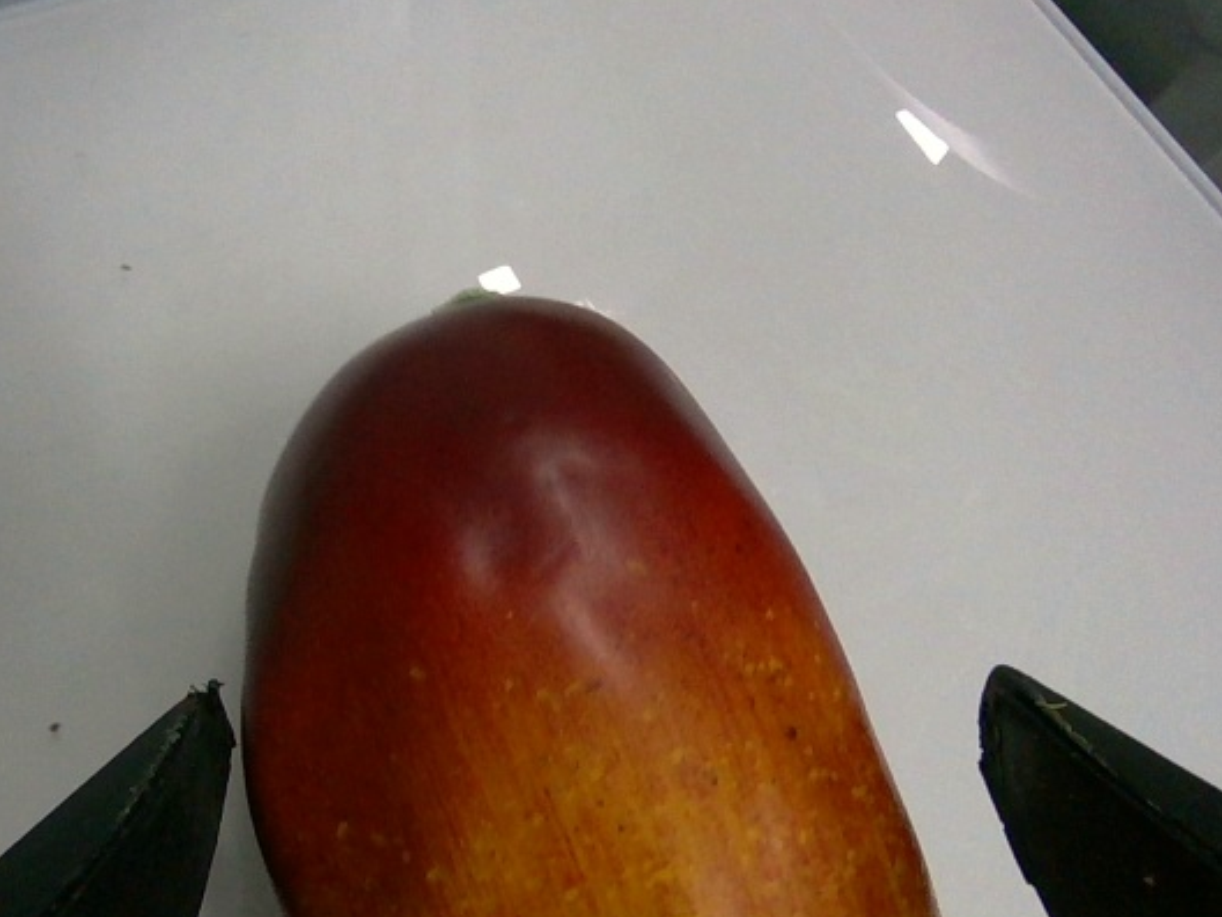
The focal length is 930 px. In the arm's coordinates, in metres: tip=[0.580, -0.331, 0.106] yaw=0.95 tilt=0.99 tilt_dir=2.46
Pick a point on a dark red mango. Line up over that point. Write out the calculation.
Dark red mango: pixel (589, 705)
Going straight down, the gripper lands at: (599, 702)
Error right in the image ≈ -0.005 m
Error up in the image ≈ -0.006 m
Image right, in the arm's axes = (cos(yaw), sin(yaw)) = (cos(0.95), sin(0.95)) = (0.582, 0.813)
Image up, in the arm's axes = (-sin(yaw), cos(yaw)) = (-0.813, 0.582)
Move = error right × image right + error up × image up = -0.005 × (0.582, 0.813) + (-0.006) × (-0.813, 0.582) = (0.002, -0.008) m
Target = tip + move = (0.580, -0.331) + (0.002, -0.008) = (0.582, -0.339) m
Distance to move = √(0.002² + (-0.008)²) = 0.008 m
Already lined up (within 0.02 m)? 0.008 < 0.02, so yes
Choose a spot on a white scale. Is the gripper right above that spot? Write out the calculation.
White scale: pixel (35, 262)
Going straight down, the gripper lands at: (599, 702)
Error right in the image ≈ -0.089 m
Error up in the image ≈ 0.084 m
Image right, in the arm's axes = (cos(yaw), sin(yaw)) = (cos(0.95), sin(0.95)) = (0.582, 0.813)
Image up, in the arm's axes = (-sin(yaw), cos(yaw)) = (-0.813, 0.582)
Move = error right × image right + error up × image up = -0.089 × (0.582, 0.813) + 0.084 × (-0.813, 0.582) = (-0.120, -0.023) m
Target = tip + move = (0.580, -0.331) + (-0.120, -0.023) = (0.460, -0.354) m
Distance to move = √((-0.120)² + (-0.023)²) = 0.122 m
Lined up (within 0.02 m)? 0.122 ≥ 0.02, so no
